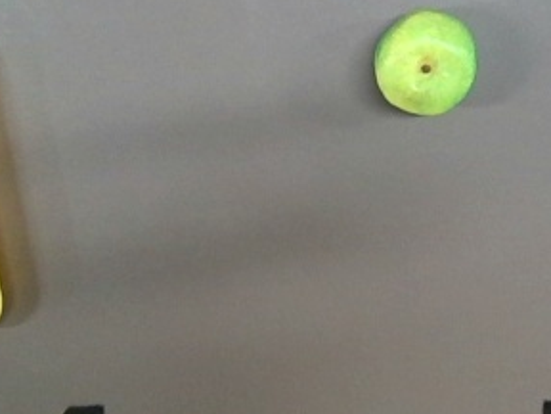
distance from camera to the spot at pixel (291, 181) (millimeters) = 628
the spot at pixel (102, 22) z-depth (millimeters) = 618
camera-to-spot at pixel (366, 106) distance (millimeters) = 600
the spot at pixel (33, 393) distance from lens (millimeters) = 726
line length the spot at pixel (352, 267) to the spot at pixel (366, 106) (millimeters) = 140
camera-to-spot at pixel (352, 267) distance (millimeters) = 641
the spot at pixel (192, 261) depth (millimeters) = 663
